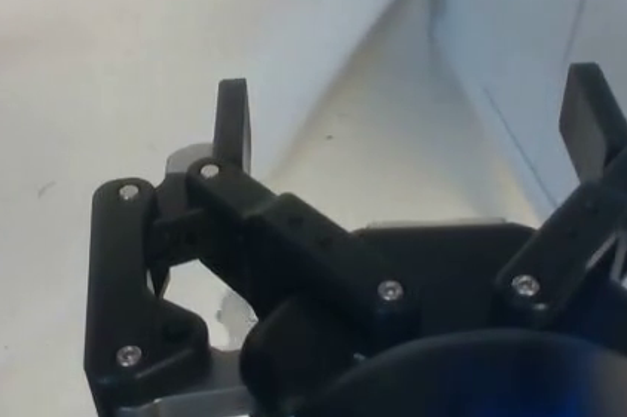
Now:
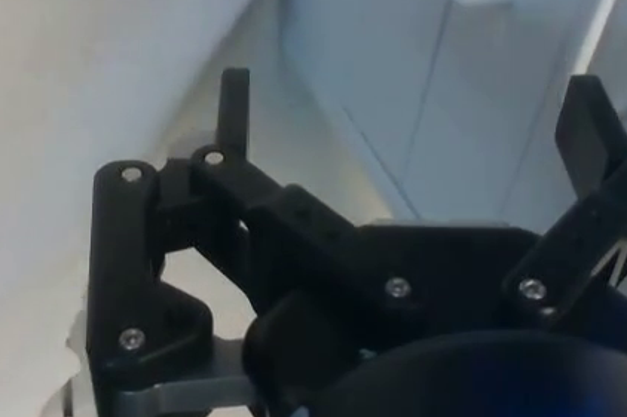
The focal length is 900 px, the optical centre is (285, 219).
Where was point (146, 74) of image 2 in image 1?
[299, 60]
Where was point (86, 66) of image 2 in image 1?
[244, 50]
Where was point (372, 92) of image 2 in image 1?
[512, 76]
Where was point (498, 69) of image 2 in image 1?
out of view
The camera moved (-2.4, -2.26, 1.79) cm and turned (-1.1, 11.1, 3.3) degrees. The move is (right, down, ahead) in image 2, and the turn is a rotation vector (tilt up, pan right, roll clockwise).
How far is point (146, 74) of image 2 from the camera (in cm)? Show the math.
Same point in image 1: (299, 60)
Lens distortion: small
With the camera's turn undone = (299, 60) rotated by (1.1, -11.1, -3.3) degrees = (113, 44)
Shift in x = 113 − 146 = -33 px
Pixels from centre = 113 − 285 = -172 px
Depth = (focal length × move right − pixels from centre × move ahead) ÷ shift = (900 × (-2.4) − (-172) × 1.79) ÷ (-33) = (-2160 − (-307.88)) ÷ (-33) = -1852.12 ÷ (-33) = 56.1 cm
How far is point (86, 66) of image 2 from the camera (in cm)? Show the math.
Same point in image 1: (244, 50)
Lens distortion: small
With the camera's turn undone = (244, 50) rotated by (1.1, -11.1, -3.3) degrees = (54, 35)
Shift in x = 54 − 86 = -32 px
Pixels from centre = 54 − 285 = -231 px
Depth = (focal length × move right − pixels from centre × move ahead) ÷ shift = (900 × (-2.4) − (-231) × 1.79) ÷ (-32) = (-2160 − (-413.49)) ÷ (-32) = -1746.51 ÷ (-32) = 54.6 cm
